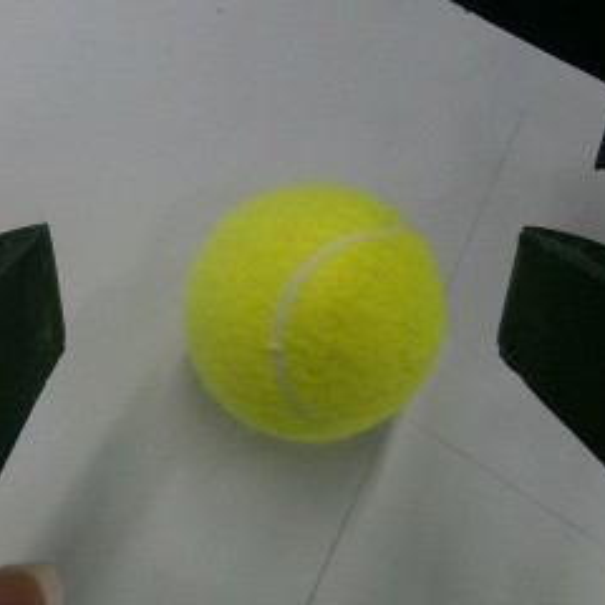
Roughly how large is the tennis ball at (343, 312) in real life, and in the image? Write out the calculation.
True span ≈ 6.2 cm
Edge pixels: (185, 312), (442, 312)
Span in pixels = 442 - 185 = 257 px
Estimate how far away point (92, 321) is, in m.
0.167
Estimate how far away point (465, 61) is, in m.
0.285
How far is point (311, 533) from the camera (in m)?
0.151
